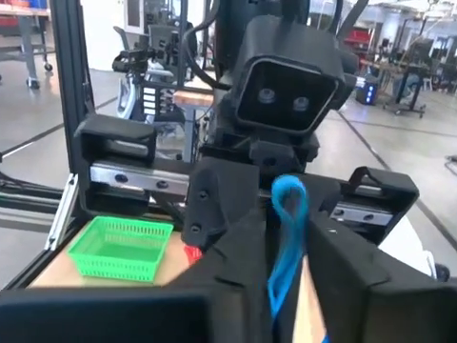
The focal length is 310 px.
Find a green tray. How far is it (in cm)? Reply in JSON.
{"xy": [109, 239], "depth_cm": 60.4}
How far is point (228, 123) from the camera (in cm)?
17.2
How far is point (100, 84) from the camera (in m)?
4.04
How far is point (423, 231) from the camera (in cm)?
244.9
